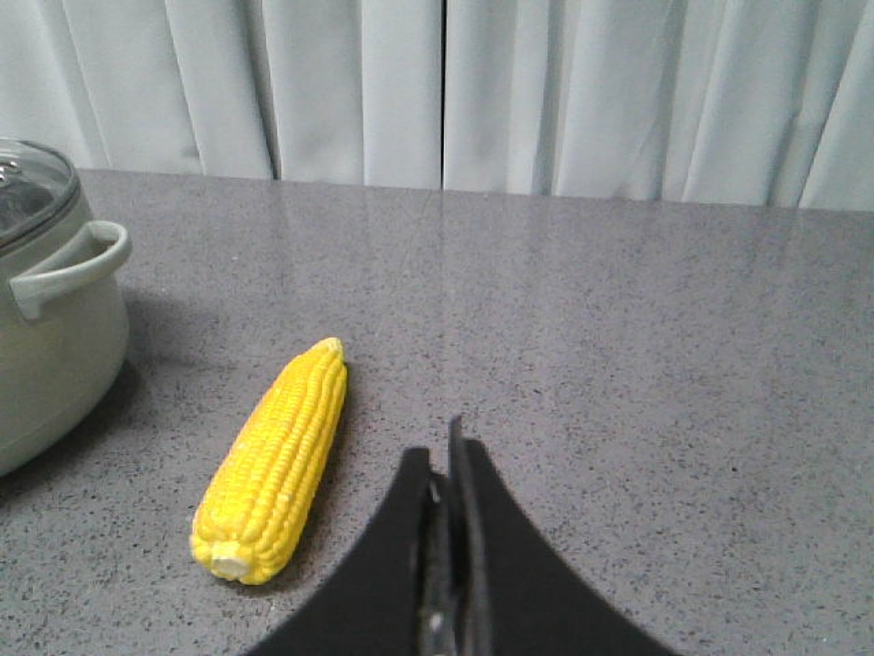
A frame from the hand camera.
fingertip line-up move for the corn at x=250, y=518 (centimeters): left 8.8, down 12.6
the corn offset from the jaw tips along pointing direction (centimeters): 15.9
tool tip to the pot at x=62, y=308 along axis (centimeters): 24.5
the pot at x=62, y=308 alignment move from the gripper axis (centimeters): left 20.5, down 5.6
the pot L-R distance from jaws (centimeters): left 20.5
